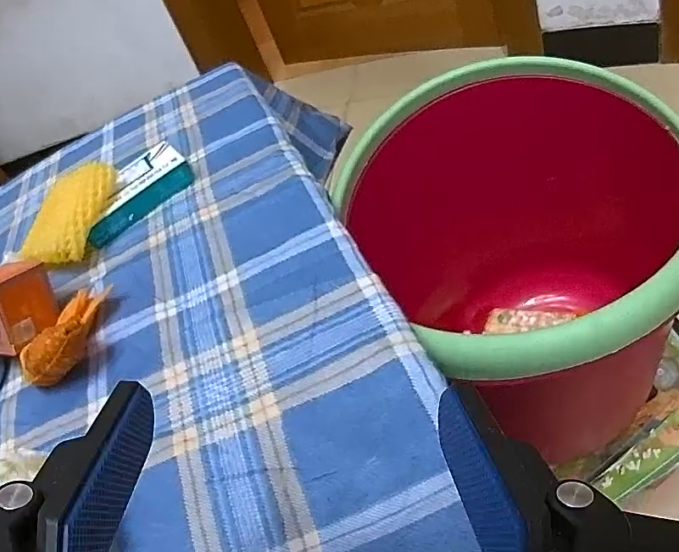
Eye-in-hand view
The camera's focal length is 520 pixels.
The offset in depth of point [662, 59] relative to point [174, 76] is -0.31 meters.
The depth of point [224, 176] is 0.34 meters.
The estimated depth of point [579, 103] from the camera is 0.34 meters.
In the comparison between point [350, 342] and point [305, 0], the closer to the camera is point [350, 342].
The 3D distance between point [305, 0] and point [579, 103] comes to 1.46 meters.
